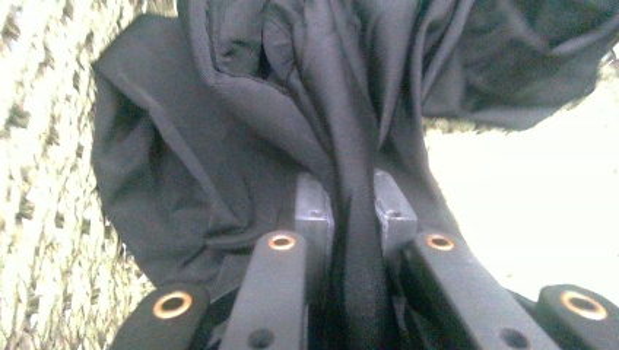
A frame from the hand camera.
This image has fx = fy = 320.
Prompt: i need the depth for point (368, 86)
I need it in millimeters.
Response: 100mm

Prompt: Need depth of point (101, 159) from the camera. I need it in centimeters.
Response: 10.1cm

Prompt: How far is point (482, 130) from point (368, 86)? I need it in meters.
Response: 0.089m

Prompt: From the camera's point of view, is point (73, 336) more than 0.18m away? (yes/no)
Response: no

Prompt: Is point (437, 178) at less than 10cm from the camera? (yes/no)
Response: no

